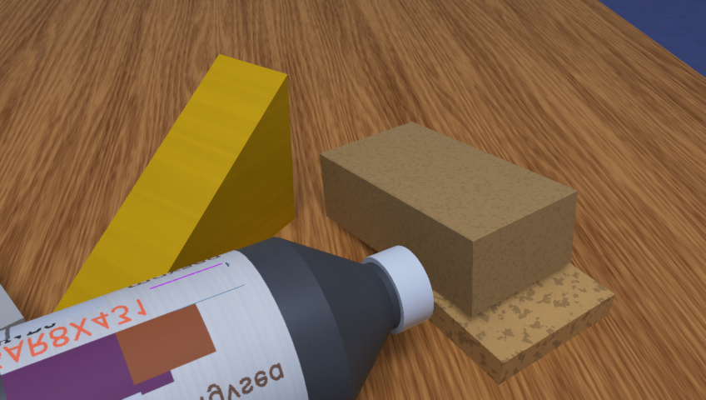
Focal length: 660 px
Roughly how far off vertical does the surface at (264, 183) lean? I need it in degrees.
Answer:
0°
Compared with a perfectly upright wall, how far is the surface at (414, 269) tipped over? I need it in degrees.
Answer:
64°
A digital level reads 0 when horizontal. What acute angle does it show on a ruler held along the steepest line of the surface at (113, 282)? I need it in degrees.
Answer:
33°
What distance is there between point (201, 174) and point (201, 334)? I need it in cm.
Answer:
11 centimetres
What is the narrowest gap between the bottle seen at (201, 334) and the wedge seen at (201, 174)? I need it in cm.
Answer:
2 centimetres
